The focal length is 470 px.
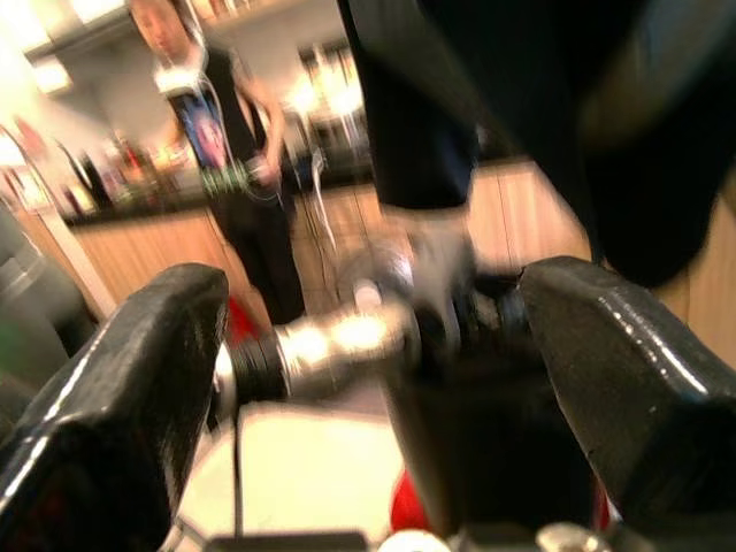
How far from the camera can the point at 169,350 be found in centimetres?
6.7

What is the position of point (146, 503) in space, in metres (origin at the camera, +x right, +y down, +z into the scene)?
(-0.031, 0.032, 0.064)

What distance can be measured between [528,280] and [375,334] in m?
0.282

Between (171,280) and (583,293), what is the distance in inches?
2.76

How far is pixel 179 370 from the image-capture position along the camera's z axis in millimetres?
70

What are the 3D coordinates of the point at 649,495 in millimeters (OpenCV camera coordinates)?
(40, 32, 66)

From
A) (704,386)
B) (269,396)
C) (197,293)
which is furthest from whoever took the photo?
(269,396)

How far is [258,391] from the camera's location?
33.9 centimetres

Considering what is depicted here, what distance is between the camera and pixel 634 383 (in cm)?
6.5

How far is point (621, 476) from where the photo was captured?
7.1 centimetres

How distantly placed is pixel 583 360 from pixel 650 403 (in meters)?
0.015

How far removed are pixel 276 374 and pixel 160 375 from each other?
294 millimetres

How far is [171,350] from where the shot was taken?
0.068 m

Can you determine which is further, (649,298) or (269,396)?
(269,396)

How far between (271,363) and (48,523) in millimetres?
299

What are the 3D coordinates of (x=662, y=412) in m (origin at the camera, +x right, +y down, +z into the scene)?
(0.039, 0.018, 0.061)

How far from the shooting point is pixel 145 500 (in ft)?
0.209

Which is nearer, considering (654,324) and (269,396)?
(654,324)

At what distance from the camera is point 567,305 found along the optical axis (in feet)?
0.269

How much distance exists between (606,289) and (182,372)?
68 mm

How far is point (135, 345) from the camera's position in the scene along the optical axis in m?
0.065

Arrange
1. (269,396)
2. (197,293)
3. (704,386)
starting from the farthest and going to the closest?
(269,396)
(197,293)
(704,386)
